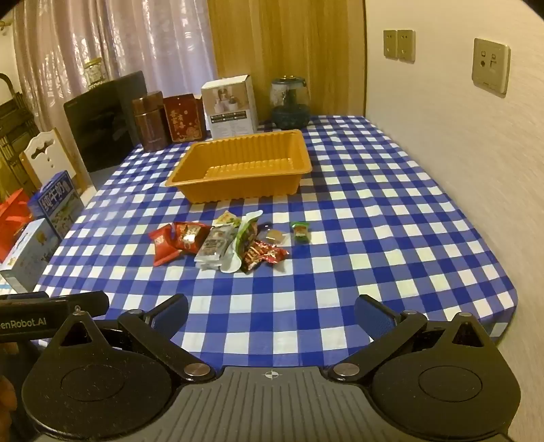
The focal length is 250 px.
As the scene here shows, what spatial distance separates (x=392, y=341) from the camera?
0.217 feet

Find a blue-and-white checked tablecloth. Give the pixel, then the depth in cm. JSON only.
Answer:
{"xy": [373, 221], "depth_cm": 40.9}

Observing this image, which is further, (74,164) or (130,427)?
(74,164)

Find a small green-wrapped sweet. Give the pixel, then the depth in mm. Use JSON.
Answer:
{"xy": [301, 232], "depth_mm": 387}

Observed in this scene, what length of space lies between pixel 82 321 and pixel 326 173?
53.9 centimetres

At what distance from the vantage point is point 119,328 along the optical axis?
7.3cm

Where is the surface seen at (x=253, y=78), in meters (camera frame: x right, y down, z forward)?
(-0.060, -0.528, 0.739)

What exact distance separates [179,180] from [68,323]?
1.514 feet

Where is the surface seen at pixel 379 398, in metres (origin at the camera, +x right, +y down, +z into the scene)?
(0.024, 0.036, 0.044)

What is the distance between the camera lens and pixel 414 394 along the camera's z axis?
1.67 inches

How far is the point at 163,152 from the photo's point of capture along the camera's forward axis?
2.437 feet

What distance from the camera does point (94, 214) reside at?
0.52 m

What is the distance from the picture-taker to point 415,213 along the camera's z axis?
415 millimetres

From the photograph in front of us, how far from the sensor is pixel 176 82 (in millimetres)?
1427

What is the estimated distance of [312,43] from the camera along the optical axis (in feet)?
2.16

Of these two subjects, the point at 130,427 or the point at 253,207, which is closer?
the point at 130,427

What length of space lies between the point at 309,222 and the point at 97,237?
437mm

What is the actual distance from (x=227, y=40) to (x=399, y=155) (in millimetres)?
640

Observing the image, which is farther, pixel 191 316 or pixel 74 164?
pixel 74 164
